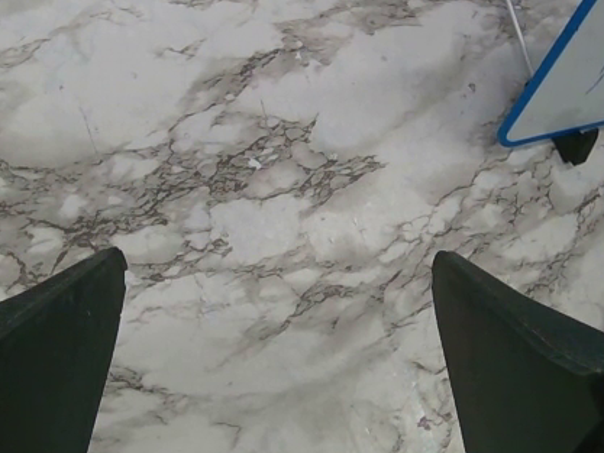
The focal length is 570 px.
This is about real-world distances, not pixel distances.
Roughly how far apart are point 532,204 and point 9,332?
398 millimetres

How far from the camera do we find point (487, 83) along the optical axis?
433 millimetres

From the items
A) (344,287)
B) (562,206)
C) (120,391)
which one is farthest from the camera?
(562,206)

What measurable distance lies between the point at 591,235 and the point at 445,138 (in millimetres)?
140

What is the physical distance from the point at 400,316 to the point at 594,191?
0.657 feet

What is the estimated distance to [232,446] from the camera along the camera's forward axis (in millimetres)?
328

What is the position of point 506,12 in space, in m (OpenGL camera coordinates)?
(0.168, 0.176, -0.453)

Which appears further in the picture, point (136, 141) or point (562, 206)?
point (562, 206)

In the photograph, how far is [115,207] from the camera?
0.333 meters

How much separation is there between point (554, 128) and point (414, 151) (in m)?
0.104

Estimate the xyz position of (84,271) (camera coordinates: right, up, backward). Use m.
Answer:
(-0.049, -0.010, -0.127)

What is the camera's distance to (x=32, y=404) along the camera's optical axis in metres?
0.101

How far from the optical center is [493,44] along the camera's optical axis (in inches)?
17.43

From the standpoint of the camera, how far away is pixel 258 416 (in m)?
0.335

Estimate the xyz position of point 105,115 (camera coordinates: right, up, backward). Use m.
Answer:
(-0.120, 0.068, -0.341)

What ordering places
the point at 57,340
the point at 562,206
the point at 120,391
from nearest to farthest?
the point at 57,340
the point at 120,391
the point at 562,206

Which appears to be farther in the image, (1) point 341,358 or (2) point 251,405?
(1) point 341,358

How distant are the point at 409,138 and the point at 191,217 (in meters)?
0.164

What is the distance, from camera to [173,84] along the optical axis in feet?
1.172

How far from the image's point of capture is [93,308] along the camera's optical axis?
0.421ft

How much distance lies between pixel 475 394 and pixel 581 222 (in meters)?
0.367

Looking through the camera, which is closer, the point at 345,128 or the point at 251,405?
the point at 251,405

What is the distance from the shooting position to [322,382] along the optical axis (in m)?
0.350
